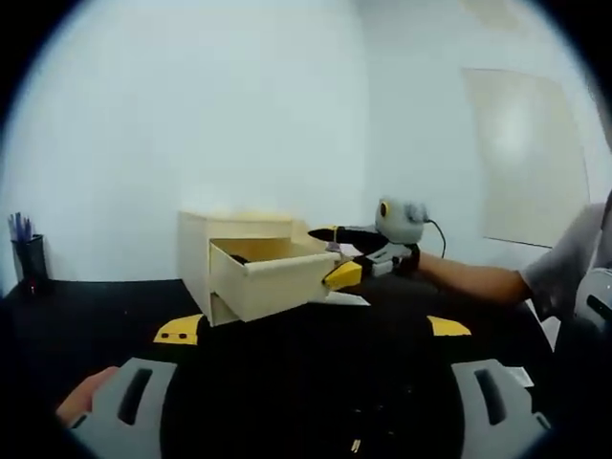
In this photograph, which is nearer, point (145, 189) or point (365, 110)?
point (145, 189)

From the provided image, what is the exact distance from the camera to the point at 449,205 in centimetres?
64.0

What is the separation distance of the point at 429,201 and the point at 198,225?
0.78 m

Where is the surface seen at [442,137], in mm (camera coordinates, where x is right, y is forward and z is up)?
(545, 634, 379)

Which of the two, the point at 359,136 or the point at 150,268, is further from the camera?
the point at 359,136

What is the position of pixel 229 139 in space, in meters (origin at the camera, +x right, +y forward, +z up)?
(-0.189, 0.420, 0.215)

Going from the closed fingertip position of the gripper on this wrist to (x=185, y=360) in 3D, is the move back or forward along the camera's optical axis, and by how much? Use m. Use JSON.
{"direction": "back", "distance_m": 0.063}

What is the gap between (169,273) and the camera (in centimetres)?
35.6

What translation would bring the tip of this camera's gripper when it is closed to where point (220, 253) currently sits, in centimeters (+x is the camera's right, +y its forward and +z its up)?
(-9.2, 7.5, 2.5)

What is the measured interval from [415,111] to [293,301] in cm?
92.0

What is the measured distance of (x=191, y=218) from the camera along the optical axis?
273 millimetres

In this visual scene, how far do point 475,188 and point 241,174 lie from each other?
799mm

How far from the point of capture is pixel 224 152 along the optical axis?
41.7cm

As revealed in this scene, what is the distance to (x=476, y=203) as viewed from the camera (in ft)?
1.84

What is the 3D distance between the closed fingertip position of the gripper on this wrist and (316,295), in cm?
11.5

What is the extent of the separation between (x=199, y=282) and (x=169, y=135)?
30.8 centimetres

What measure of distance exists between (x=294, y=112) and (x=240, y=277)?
0.55 metres

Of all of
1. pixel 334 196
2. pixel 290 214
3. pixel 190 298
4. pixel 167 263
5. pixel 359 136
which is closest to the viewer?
pixel 190 298

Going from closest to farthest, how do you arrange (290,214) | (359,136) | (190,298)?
(190,298), (290,214), (359,136)

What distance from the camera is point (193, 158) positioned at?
1.200 feet

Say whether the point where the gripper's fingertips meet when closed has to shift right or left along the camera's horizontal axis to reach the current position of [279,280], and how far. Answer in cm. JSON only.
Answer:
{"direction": "left", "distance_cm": 2.6}

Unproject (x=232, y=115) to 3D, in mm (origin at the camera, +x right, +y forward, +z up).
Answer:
(-187, 410, 278)

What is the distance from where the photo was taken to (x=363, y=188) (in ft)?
2.88

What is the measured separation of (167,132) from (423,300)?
65.5 centimetres

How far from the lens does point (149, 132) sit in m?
0.28

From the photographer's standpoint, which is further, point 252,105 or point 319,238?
point 252,105

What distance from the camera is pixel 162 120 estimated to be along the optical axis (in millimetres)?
290
